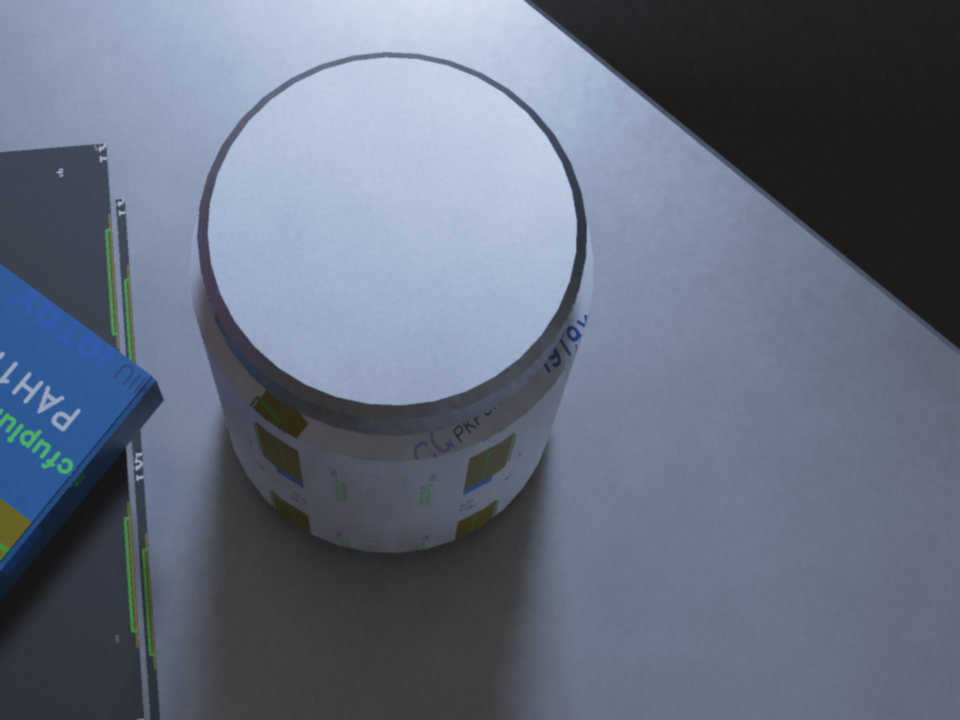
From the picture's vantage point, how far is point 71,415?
0.399m

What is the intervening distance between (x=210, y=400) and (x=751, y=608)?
0.127 m

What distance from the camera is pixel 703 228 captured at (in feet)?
1.542

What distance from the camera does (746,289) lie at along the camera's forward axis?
18.36 inches

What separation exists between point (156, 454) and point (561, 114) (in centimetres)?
12.1

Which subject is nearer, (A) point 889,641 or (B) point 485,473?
(B) point 485,473

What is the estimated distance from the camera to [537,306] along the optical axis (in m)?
0.347

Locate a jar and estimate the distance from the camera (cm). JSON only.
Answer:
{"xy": [391, 296], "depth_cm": 34.6}

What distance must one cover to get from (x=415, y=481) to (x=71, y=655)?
0.082 meters

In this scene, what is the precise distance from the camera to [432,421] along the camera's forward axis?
346 mm

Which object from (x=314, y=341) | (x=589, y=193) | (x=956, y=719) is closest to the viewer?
(x=314, y=341)

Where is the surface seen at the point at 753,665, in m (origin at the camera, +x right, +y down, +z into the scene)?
(0.059, 0.066, 0.442)

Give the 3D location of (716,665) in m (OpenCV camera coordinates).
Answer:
(0.051, 0.066, 0.442)

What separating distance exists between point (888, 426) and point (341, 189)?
6.44 inches

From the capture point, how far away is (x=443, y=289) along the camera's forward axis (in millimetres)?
347

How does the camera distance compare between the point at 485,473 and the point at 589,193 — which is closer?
the point at 485,473

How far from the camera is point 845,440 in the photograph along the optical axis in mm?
457

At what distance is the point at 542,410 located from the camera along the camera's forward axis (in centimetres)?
37.6
